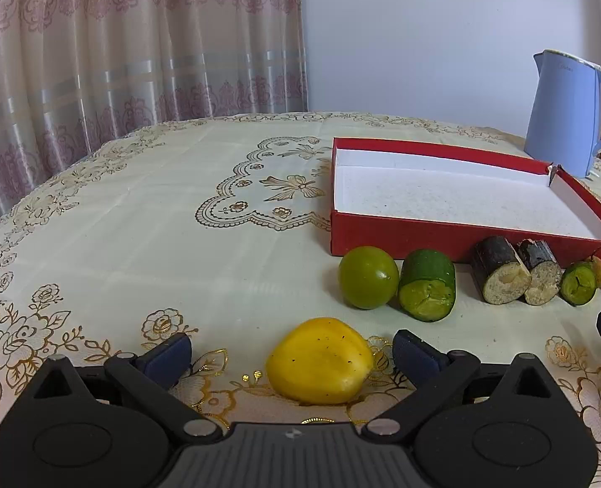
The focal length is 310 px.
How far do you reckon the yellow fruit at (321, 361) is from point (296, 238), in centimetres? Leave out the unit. 13.0
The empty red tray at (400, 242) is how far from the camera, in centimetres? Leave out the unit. 20.2
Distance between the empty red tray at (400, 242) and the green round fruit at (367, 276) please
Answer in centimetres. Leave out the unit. 5.6
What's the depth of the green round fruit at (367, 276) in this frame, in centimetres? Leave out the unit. 16.0
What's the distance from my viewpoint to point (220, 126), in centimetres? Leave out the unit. 57.5
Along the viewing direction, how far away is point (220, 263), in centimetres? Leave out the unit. 21.6
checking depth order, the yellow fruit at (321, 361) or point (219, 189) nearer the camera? yellow fruit at (321, 361)
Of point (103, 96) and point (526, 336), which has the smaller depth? point (526, 336)
